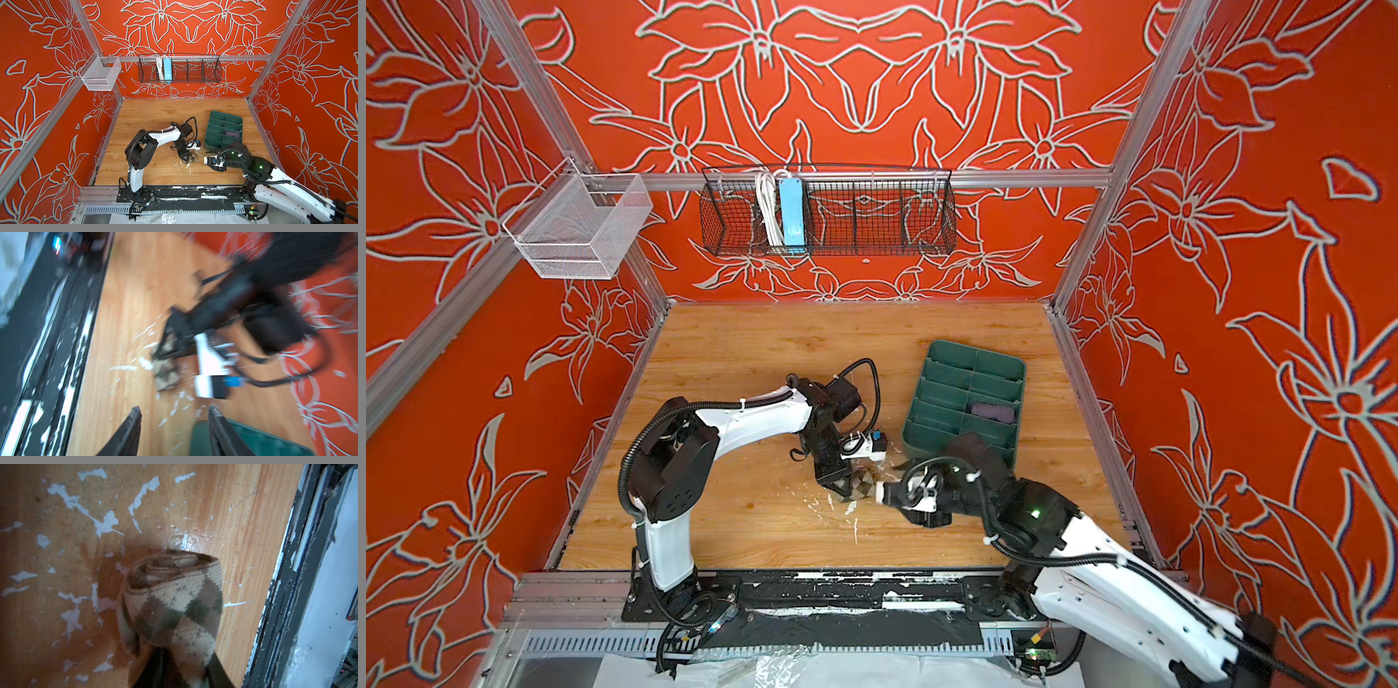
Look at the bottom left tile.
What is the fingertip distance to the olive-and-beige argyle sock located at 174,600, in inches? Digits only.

1.9

